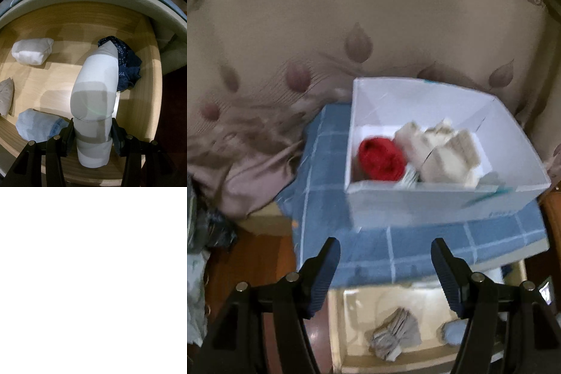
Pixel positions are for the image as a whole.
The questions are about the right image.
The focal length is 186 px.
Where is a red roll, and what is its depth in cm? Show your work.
Location: (382, 159)
Edges: (356, 157), (406, 160)
Span in pixels = √((406 - 356)² + (160 - 157)²) = 50 px
Physical span ≈ 6.1 cm
Depth = focal length · physical span / span in pixels = 186 · 6.1 / 50 = 22.7 cm
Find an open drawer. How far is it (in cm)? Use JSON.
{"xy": [355, 335], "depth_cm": 29.4}
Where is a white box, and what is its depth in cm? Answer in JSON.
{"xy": [436, 200], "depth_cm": 20.8}
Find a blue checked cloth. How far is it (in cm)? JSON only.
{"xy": [358, 245], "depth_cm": 25.6}
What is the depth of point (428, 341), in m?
0.298
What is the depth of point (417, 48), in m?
0.259
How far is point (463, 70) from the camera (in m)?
0.288
